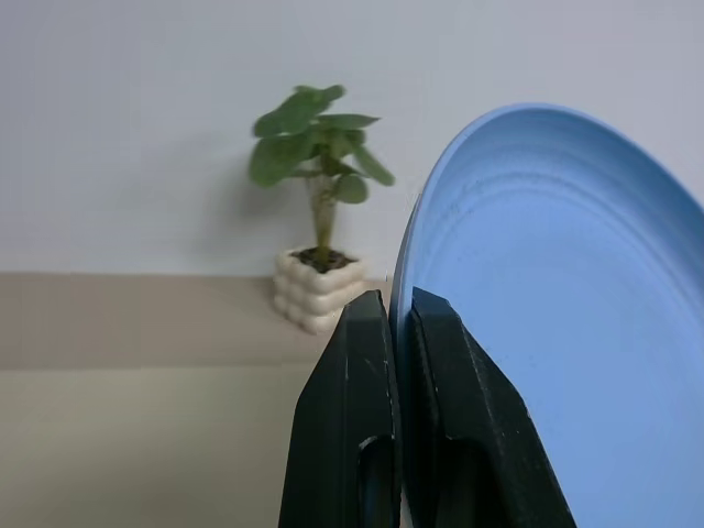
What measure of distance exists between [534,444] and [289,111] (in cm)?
44.7

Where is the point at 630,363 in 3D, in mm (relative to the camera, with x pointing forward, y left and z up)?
(165, -107, -37)

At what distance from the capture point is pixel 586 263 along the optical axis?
0.170 metres

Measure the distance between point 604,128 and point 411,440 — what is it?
160 mm

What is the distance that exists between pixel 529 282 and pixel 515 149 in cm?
4.8

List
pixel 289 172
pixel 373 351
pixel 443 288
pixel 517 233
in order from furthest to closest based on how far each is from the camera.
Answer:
pixel 289 172 → pixel 517 233 → pixel 443 288 → pixel 373 351

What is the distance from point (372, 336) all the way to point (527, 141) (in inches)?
4.70

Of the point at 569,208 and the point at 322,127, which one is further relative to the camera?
the point at 322,127

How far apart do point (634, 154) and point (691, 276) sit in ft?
0.205

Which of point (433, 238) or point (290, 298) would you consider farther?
point (290, 298)

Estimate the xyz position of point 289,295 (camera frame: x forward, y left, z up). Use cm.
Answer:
(52.7, 7.3, -3.5)

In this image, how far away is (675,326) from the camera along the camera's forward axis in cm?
18.5

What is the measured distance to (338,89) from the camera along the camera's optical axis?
0.484 meters

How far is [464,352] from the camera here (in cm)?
7.2

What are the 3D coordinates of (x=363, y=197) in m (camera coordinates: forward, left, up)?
(0.520, -0.015, 0.083)

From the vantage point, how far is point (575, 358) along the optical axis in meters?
0.149

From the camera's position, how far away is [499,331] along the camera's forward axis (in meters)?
0.133

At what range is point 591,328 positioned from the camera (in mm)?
160

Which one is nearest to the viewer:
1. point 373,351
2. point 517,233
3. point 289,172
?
point 373,351

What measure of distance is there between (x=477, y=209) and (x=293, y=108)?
1.180ft

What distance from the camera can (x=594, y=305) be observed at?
0.165 metres

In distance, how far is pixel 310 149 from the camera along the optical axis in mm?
458
